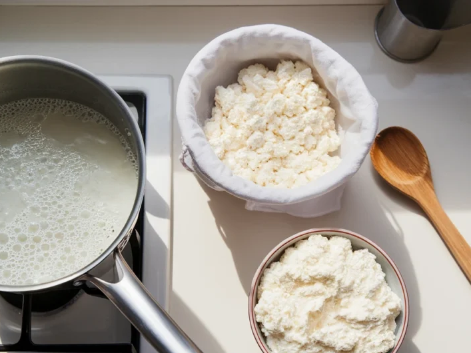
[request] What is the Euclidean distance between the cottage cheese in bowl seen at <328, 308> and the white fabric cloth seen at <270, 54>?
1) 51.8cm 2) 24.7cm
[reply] 2)
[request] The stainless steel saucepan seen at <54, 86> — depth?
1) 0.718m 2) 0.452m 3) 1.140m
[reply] 1)
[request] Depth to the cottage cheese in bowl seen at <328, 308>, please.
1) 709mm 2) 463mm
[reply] 1)
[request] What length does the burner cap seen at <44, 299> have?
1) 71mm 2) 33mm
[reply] 1)
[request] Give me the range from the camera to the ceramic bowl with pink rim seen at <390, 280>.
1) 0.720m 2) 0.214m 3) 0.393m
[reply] 1)
